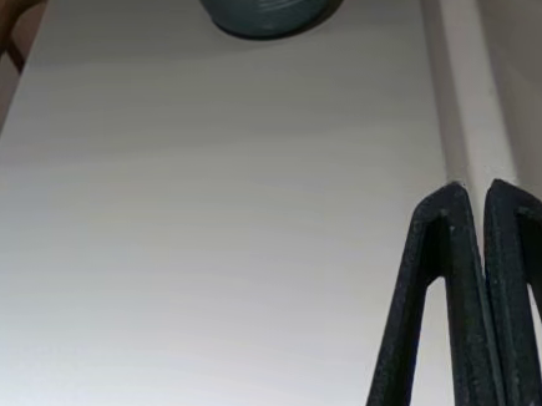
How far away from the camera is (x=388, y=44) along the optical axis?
43.4 cm

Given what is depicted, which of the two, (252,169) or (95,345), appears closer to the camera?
(95,345)

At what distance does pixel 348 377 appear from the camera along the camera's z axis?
297mm

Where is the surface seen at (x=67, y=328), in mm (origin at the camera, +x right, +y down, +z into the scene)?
(-81, 52, 343)

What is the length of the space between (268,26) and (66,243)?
0.16 meters

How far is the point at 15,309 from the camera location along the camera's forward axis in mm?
356

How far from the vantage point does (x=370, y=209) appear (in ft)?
1.16

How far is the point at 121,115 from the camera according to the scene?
1.428 feet

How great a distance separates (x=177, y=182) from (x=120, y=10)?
162mm

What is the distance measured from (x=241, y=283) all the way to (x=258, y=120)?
10.3cm

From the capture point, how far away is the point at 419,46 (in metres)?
0.43

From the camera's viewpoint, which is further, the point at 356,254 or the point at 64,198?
the point at 64,198

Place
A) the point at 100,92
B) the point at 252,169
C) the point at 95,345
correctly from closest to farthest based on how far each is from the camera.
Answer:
the point at 95,345 → the point at 252,169 → the point at 100,92

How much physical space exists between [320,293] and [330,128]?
10.0 cm

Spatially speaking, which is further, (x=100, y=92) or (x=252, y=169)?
(x=100, y=92)

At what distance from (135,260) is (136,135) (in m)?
0.09

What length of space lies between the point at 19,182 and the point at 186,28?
135mm

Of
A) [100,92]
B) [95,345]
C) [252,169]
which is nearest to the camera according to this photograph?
[95,345]

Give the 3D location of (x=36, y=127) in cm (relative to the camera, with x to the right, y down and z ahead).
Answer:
(-11.8, -3.8, 44.0)

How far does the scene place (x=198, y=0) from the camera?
19.69 inches

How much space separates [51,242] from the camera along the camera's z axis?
37.9 cm

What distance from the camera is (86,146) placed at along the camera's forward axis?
1.384 ft

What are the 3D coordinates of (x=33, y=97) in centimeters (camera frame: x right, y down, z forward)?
(-12.4, -5.5, 45.7)
